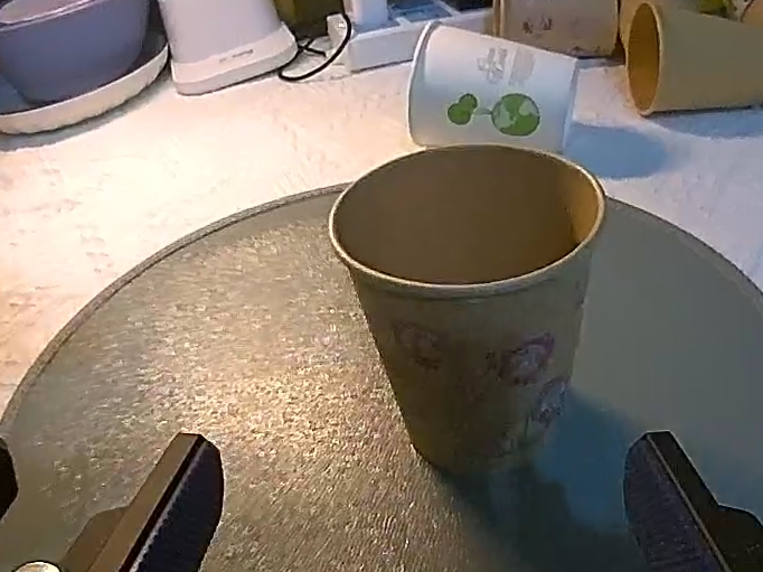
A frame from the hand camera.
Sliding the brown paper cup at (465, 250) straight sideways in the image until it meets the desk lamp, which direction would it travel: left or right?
Left
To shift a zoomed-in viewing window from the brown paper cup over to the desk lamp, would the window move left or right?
Left
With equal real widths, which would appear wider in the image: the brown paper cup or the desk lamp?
The brown paper cup
